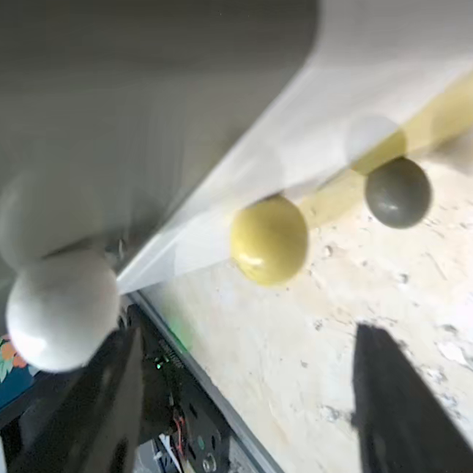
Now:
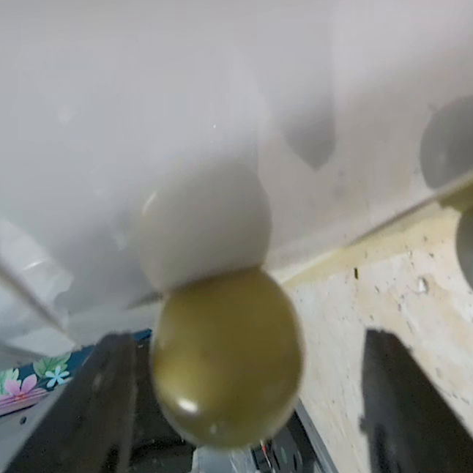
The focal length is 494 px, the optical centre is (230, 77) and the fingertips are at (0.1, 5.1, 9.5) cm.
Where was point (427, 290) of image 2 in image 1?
[331, 253]
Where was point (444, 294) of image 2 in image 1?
[343, 253]
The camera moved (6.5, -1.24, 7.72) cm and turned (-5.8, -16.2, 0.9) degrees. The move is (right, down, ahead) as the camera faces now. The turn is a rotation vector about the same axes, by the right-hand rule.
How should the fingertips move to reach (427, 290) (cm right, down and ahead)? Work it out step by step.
Match in image 1: (331, 253)
Lens distortion: small
With the camera's turn undone = (331, 253) rotated by (5.8, 16.2, -0.9) degrees = (487, 211)
Disparity in y = 211 − 290 = -79 px
Pixels from centre = 211 − 77 = 134 px
Depth = (focal length × move down − pixels from centre × move ahead) / disparity = (494 × (-1.24) − 134 × 7.72) / (-79) = (-612.56 − 1034.48) / (-79) = -1647.04 / (-79) = 20.8 cm
Right of the camera ≈ 8.3 cm
Down from the camera ≈ 8.4 cm
From the fingertips = (right, down, depth) − fingertips = (8.3, 8.4, 20.8) − (0.1, 5.1, 9.5) = (8.2, 3.3, 11.3) cm
Between the fingers? no
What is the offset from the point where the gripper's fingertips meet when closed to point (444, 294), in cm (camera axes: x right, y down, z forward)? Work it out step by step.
Match in image 1: (343, 253)
Lens distortion: small
With the camera's turn undone = (343, 253) rotated by (5.8, 16.2, -0.9) degrees = (501, 212)
Disparity in y = 212 − 294 = -82 px
Pixels from centre = 212 − 77 = 135 px
Depth = (focal length × move down − pixels from centre × move ahead) / disparity = (494 × (-1.24) − 135 × 7.72) / (-82) = (-612.56 − 1042.2) / (-82) = -1654.76 / (-82) = 20.2 cm
Right of the camera ≈ 8.7 cm
Down from the camera ≈ 8.3 cm
From the fingertips = (right, down, depth) − fingertips = (8.7, 8.3, 20.2) − (0.1, 5.1, 9.5) = (8.6, 3.2, 10.7) cm
Between the fingers? no
